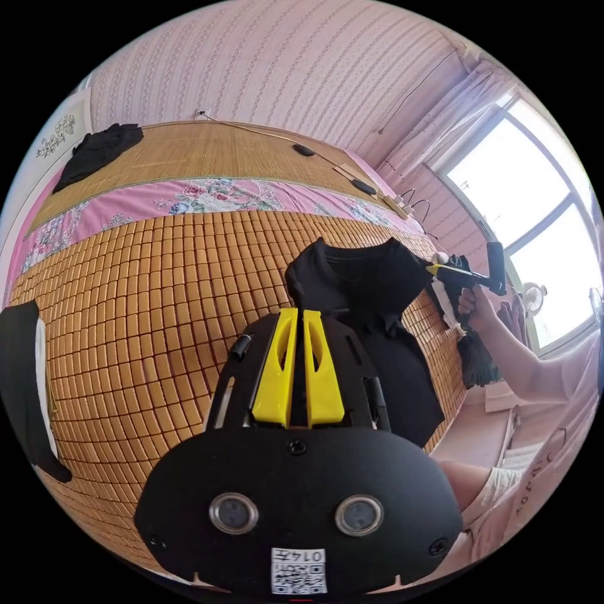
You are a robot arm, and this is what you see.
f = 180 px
Operator: What's the depth of pixel [439, 207] in this frame in cm? Number only.
Robot: 129.5
Operator: Based on this photo, what's the distance between pixel [439, 207] and pixel [197, 299] in cm? Number only.
Robot: 207.8
Operator: How far is pixel [198, 424] away from pixel [404, 163] in cm? Number only.
Robot: 229.9
Operator: Quick one: depth of pixel [198, 424] in cm? Number only.
Robot: 21.9
Operator: Find the depth of pixel [197, 299]. [cm] Number only.
Robot: 30.2
Operator: Camera-wise, pixel [404, 163] or pixel [277, 202], which is closer?
Robot: pixel [277, 202]
Operator: Of pixel [233, 220] and pixel [229, 163], which one is farther from the camera?
Robot: pixel [229, 163]
